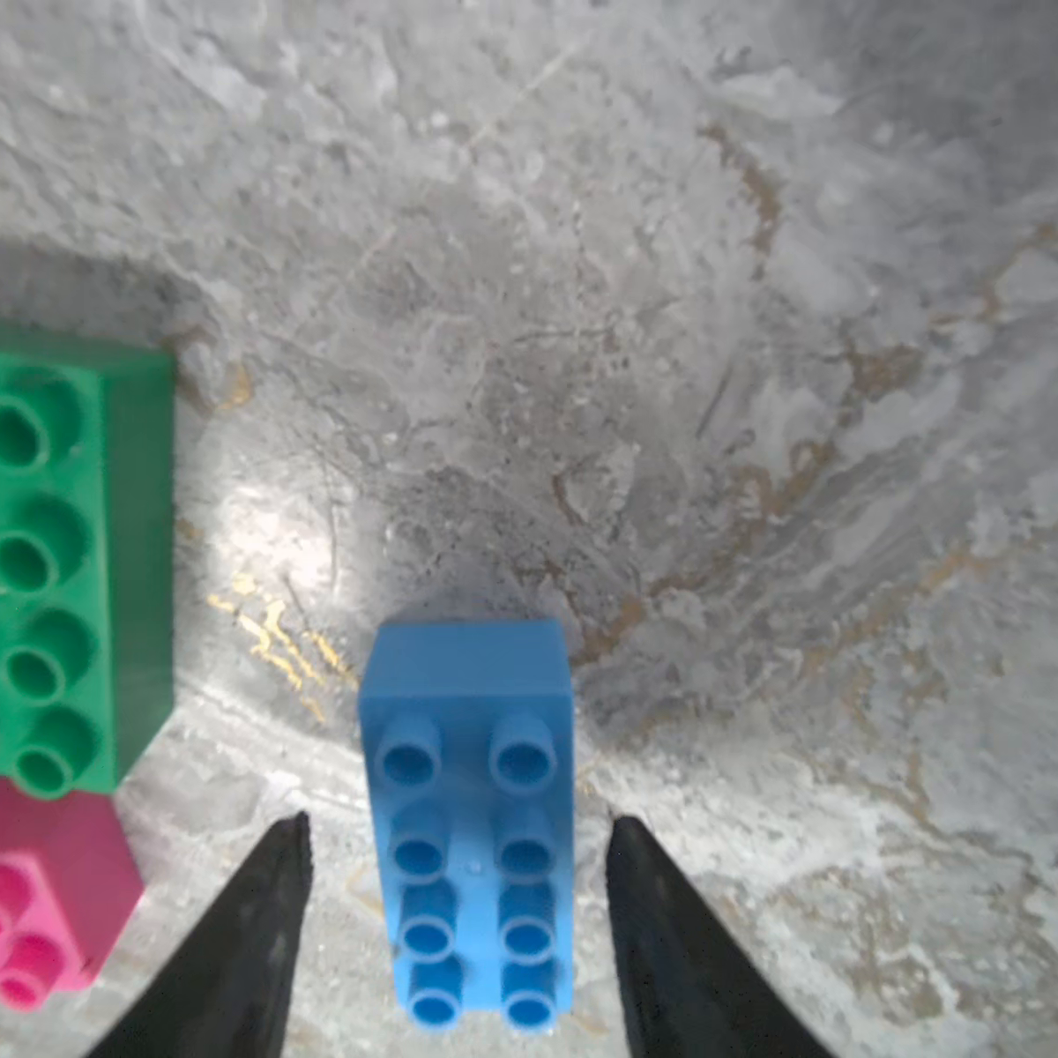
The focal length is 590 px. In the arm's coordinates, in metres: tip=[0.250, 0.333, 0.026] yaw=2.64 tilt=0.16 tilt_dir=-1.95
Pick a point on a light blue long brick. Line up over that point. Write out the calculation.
Light blue long brick: pixel (469, 878)
Spot straight below the gripper: (464, 855)
Offset right in the image ≈ 0.001 m
Offset up in the image ≈ 0.000 m
Image right, in the arm's axes = (cos(yaw), sin(yaw)) = (cos(2.64), sin(2.64)) = (-0.877, 0.481)
Image up, in the arm's axes = (-sin(yaw), cos(yaw)) = (-0.481, -0.877)
Move = offset right × image right + offset up × image up = 0.001 × (-0.877, 0.481) + 0.000 × (-0.481, -0.877) = (-0.001, 0.000) m
New position = tip + move = (0.250, 0.333) + (-0.001, 0.000) = (0.249, 0.333) m
Length of the move = √((-0.001)² + 0.000²) = 0.001 m
Lined up already (within 0.02 m)? 0.001 < 0.02, so yes
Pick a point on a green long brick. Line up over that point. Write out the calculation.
Green long brick: pixel (5, 550)
Spot straight below the gripper: (464, 855)
Offset right in the image ≈ -0.061 m
Offset up in the image ≈ 0.049 m
Image right, in the arm's axes = (cos(yaw), sin(yaw)) = (cos(2.64), sin(2.64)) = (-0.877, 0.481)
Image up, in the arm's axes = (-sin(yaw), cos(yaw)) = (-0.481, -0.877)
Move = offset right × image right + offset up × image up = -0.061 × (-0.877, 0.481) + 0.049 × (-0.481, -0.877) = (0.030, -0.072) m
New position = tip + move = (0.250, 0.333) + (0.030, -0.072) = (0.280, 0.261) m
Length of the move = √(0.030² + (-0.072)²) = 0.078 m
Lined up already (within 0.02 m)? 0.078 ≥ 0.02, so no
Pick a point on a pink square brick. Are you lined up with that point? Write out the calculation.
Pink square brick: pixel (5, 888)
Spot straight below the gripper: (464, 855)
Offset right in the image ≈ -0.079 m
Offset up in the image ≈ -0.010 m
Image right, in the arm's axes = (cos(yaw), sin(yaw)) = (cos(2.64), sin(2.64)) = (-0.877, 0.481)
Image up, in the arm's axes = (-sin(yaw), cos(yaw)) = (-0.481, -0.877)
Move = offset right × image right + offset up × image up = -0.079 × (-0.877, 0.481) + (-0.010) × (-0.481, -0.877) = (0.074, -0.029) m
New position = tip + move = (0.250, 0.333) + (0.074, -0.029) = (0.324, 0.304) m
Length of the move = √(0.074² + (-0.029)²) = 0.079 m
Lined up (within 0.02 m)? 0.079 ≥ 0.02, so no
